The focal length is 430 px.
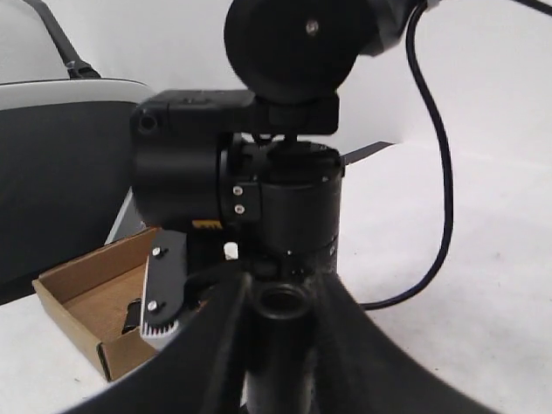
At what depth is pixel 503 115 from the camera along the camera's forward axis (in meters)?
0.72

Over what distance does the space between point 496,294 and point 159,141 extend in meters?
0.36

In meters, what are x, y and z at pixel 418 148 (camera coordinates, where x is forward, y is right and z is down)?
(0.859, 0.285, -0.116)

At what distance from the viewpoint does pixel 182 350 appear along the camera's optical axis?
78 mm

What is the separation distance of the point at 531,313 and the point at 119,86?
2.284 feet

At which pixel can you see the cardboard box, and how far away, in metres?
(83, 267), 0.486 metres

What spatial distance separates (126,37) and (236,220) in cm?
160.0

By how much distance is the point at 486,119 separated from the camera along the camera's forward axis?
2.438 feet

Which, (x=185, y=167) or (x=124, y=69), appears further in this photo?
(x=124, y=69)

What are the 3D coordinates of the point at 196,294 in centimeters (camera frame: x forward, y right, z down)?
(24.7, -4.5, 5.0)

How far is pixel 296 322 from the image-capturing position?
102mm

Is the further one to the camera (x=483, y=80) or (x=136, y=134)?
(x=483, y=80)

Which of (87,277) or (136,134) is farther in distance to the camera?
(87,277)

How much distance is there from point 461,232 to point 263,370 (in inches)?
19.35

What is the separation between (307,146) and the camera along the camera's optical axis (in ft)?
0.79

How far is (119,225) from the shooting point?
0.79 meters

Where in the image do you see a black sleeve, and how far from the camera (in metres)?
[281, 302], 0.107 metres

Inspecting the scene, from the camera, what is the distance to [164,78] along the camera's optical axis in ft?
5.01

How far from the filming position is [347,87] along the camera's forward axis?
3.078 feet
